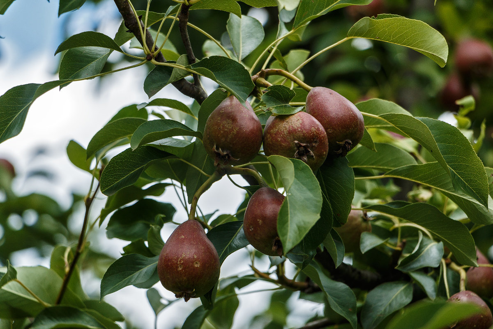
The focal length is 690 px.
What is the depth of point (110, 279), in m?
0.614
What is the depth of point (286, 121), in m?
0.561
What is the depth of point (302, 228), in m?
0.499
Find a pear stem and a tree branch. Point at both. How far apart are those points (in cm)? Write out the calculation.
Pear stem: at (202, 190), depth: about 60.7 cm
Tree branch: at (187, 39), depth: about 61.8 cm
Difference across the image: about 13.6 cm
Depth difference = 61.8 - 60.7 = 1.1 cm
Straight-line distance = sqrt(difference across the image^2 + depth difference^2) = sqrt(13.6^2 + 1.1^2) = 13.6 cm
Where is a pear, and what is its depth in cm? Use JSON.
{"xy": [189, 262], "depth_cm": 54.5}
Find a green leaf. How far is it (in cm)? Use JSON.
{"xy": [435, 227], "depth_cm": 67.5}
